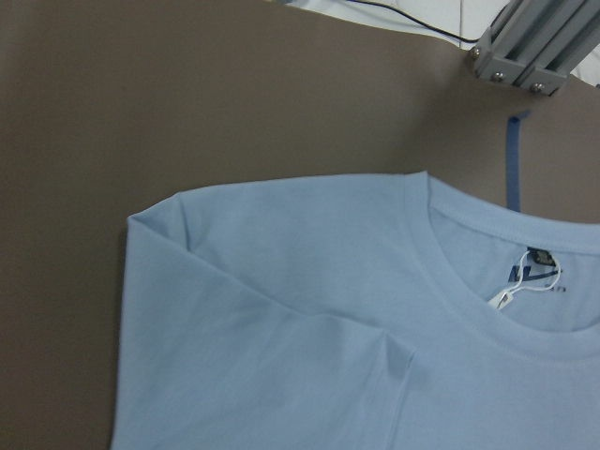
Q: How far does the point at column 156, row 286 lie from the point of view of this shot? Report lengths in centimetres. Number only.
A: 24.6
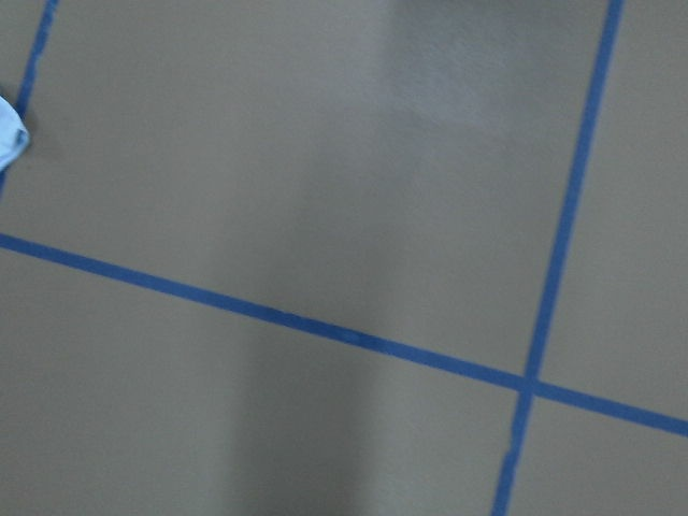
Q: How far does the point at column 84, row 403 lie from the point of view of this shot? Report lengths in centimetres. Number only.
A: 34.3
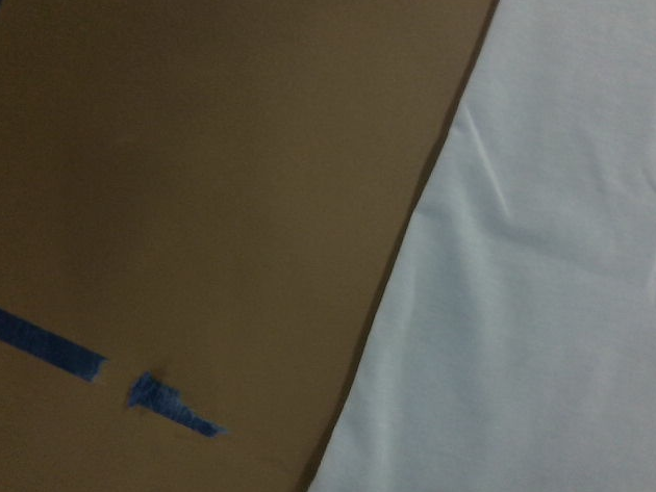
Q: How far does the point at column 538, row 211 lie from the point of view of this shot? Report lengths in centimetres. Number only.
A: 16.8
